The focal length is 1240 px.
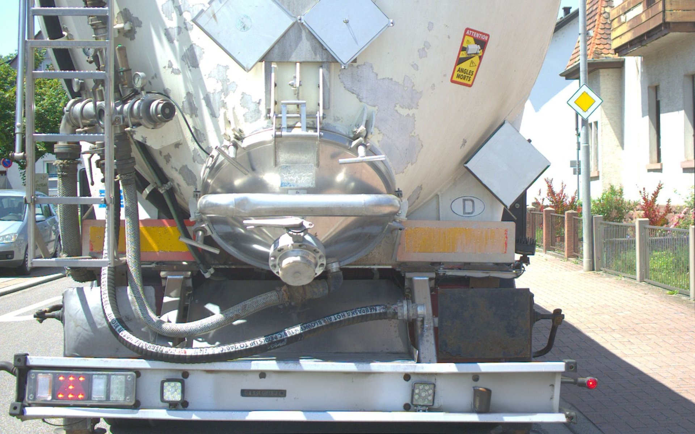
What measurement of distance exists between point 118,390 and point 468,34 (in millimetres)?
2144

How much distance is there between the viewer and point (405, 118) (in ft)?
17.3

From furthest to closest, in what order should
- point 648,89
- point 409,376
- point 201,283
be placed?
point 648,89 > point 201,283 > point 409,376

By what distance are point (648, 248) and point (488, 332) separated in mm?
12037

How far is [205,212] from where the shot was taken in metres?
5.03

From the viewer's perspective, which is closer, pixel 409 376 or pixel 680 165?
pixel 409 376

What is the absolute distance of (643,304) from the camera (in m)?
14.4

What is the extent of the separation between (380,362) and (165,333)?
3.15ft

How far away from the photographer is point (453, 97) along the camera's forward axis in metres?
5.40

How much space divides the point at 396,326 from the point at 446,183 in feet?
2.60

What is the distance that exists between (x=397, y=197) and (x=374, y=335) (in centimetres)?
76

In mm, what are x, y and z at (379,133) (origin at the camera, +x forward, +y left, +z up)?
(5199, -142, 330)

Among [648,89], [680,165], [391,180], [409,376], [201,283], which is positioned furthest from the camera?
[648,89]

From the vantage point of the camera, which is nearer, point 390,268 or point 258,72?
point 258,72

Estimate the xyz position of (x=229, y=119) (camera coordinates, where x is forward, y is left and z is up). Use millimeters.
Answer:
(5235, 487, 390)

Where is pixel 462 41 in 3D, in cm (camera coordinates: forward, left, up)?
(534, -50, 74)

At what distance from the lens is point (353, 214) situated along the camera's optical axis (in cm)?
492

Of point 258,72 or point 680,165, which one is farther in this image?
point 680,165

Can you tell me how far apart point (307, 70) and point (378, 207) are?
0.66 metres

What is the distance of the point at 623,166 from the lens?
30096mm

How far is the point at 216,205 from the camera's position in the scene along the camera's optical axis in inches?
218

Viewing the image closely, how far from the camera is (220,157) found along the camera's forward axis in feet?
17.4

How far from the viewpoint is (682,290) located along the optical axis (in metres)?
15.6
